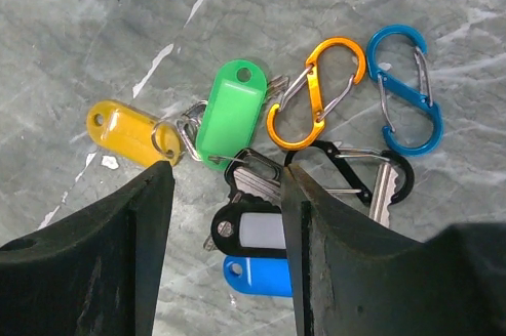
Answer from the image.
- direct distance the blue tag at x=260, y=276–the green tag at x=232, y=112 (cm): 7.2
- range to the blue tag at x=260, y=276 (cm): 17.4
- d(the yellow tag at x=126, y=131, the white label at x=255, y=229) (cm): 7.3
